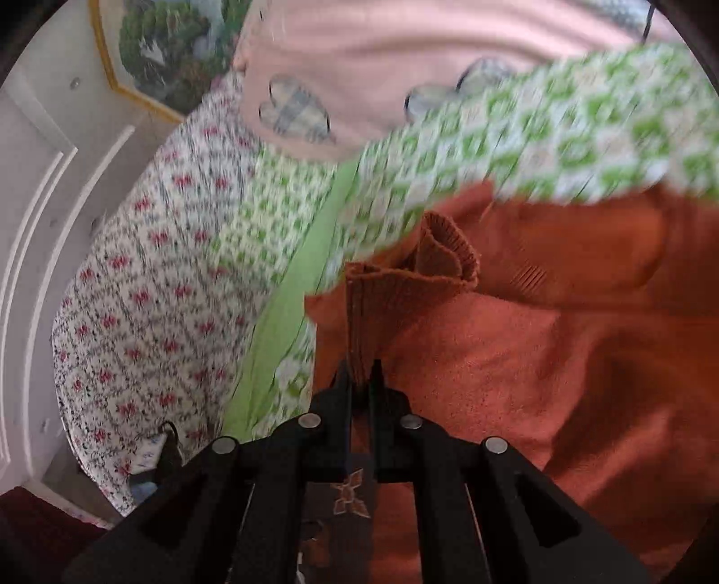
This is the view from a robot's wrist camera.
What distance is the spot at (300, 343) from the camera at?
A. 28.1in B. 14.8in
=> B
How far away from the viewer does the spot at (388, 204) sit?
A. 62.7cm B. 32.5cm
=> B
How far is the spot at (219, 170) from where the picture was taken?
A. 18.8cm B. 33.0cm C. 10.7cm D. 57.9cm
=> D
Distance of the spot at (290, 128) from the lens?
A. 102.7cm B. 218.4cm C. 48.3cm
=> C
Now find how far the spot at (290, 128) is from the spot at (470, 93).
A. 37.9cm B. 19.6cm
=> A
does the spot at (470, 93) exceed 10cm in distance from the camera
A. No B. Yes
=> B
